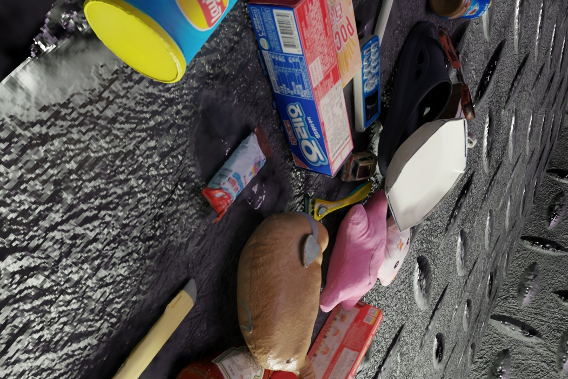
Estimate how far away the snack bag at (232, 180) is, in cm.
48.3
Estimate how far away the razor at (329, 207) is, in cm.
66.9
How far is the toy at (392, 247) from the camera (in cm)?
90.1
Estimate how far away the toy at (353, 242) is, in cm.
74.2
